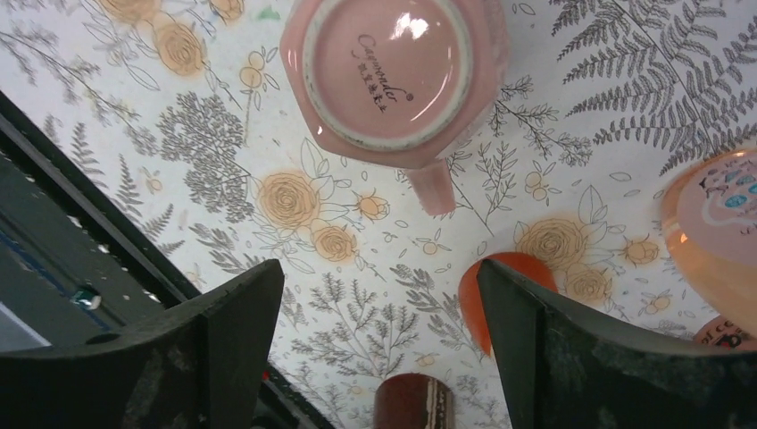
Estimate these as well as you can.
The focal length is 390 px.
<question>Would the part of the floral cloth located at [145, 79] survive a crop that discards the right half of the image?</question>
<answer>yes</answer>
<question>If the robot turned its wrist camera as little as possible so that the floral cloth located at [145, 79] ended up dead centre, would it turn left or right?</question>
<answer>left</answer>
